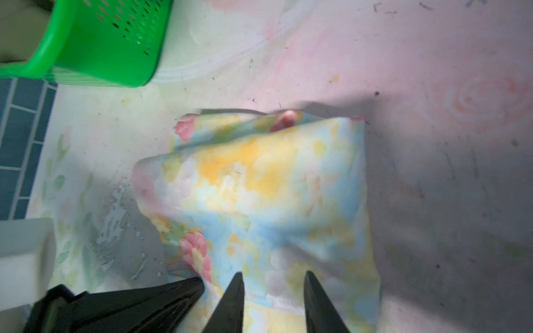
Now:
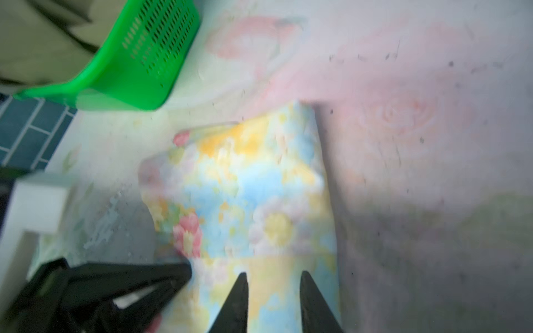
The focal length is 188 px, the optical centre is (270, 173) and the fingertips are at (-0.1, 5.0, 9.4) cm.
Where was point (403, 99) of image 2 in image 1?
[490, 76]
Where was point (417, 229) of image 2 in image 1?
[493, 266]
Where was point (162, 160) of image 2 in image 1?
[156, 171]
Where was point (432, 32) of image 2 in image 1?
out of view
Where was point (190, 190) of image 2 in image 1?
[191, 215]
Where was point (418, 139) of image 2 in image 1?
[509, 141]
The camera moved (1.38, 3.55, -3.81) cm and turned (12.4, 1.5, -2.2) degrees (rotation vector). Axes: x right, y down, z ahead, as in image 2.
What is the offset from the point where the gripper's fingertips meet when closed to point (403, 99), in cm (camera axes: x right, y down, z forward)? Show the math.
In image 1: (490, 76)
Lens distortion: small
Without the rotation = (490, 76) rotated by (-12.4, -1.5, 2.2) degrees = (465, 132)
Shift in x = 465 - 403 = 62 px
Pixels from centre = 465 - 270 = 195 px
Depth = (focal length * move right - pixels from centre * move ahead) / shift = (188 * 1.38 - 195 * (-3.81)) / 62 = (259.44 - (-742.95)) / 62 = 1002.39 / 62 = 16.2 cm
Right of the camera ~ 11.5 cm
Down from the camera ~ -6.0 cm
Offset = (right, down, depth) - fingertips = (11.5, -6.0, 16.2) - (-0.1, 5.0, 9.4) = (11.6, -11.0, 6.8) cm
Between the fingers? no
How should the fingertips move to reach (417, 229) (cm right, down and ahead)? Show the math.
In image 1: (493, 266)
Lens distortion: small
Without the rotation = (493, 266) rotated by (-12.4, -1.5, 2.2) degrees = (509, 329)
Shift in y = 329 - 229 = 100 px
Pixels from centre = 329 - 173 = 156 px
Depth = (focal length * move down - pixels from centre * move ahead) / shift = (188 * 3.55 - 156 * (-3.81)) / 100 = (667.4 - (-594.36)) / 100 = 1261.76 / 100 = 12.6 cm
Right of the camera ~ 9.8 cm
Down from the camera ~ 3.5 cm
Offset = (right, down, depth) - fingertips = (9.8, 3.5, 12.6) - (-0.1, 5.0, 9.4) = (9.9, -1.5, 3.2) cm
Between the fingers? no
